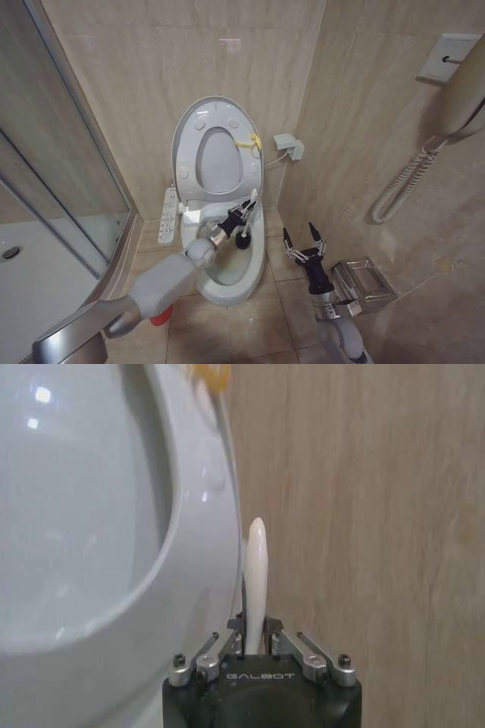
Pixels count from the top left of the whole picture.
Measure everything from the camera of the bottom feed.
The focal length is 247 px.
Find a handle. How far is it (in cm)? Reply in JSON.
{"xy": [256, 575], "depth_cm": 20.7}
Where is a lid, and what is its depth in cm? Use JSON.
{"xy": [90, 516], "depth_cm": 24.1}
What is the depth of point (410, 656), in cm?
41.9
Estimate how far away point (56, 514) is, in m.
0.224
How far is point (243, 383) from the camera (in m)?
0.718
